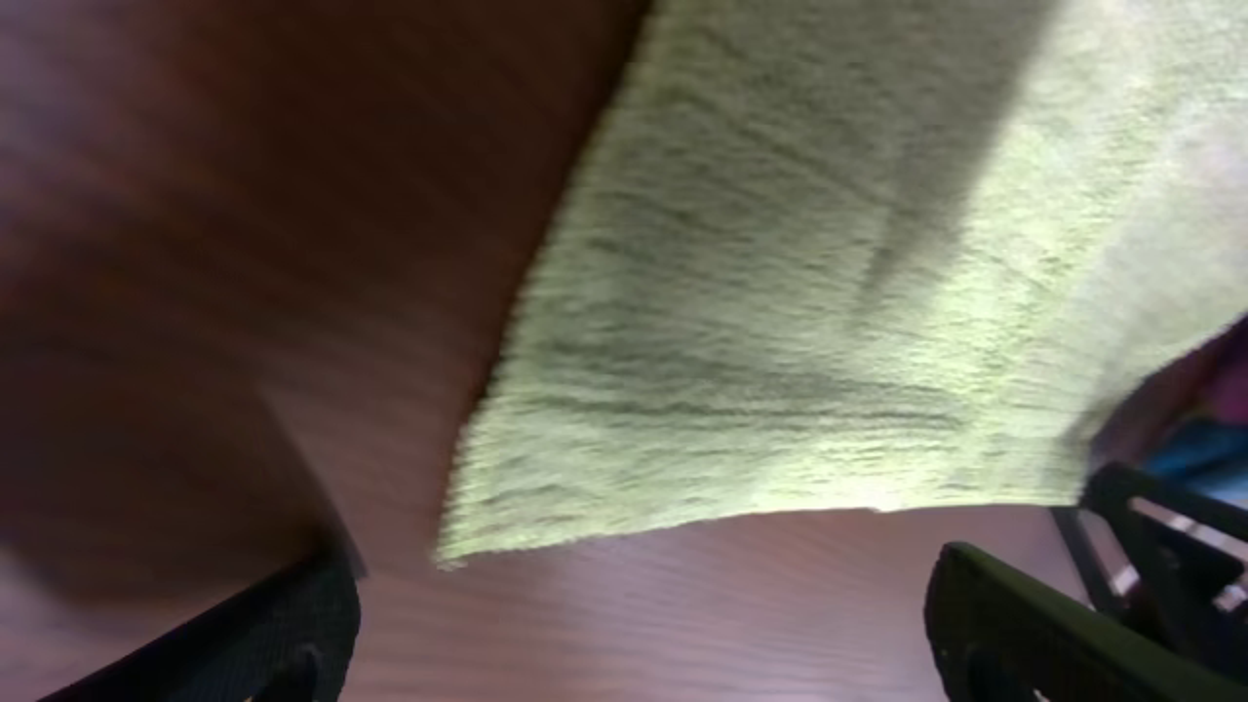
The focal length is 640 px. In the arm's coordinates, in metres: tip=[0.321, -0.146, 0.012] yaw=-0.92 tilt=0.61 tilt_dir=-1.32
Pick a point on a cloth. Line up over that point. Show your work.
Cloth: pixel (899, 231)
Going straight down, the gripper lands at: (551, 474)
Offset right in the image ≈ 0.081 m
Offset up in the image ≈ 0.025 m
Image right, in the arm's axes = (cos(yaw), sin(yaw)) = (cos(-0.92), sin(-0.92)) = (0.606, -0.796)
Image up, in the arm's axes = (-sin(yaw), cos(yaw)) = (0.796, 0.606)
Move = offset right * image right + offset up * image up = 0.081 * (0.606, -0.796) + 0.025 * (0.796, 0.606) = (0.069, -0.049) m
New position = tip + move = (0.321, -0.146) + (0.069, -0.049) = (0.390, -0.195) m
Distance to move = sqrt(0.069^2 + (-0.049)^2) = 0.085 m
Lined up to begin with (within 0.02 m)? 0.085 >= 0.02, so no
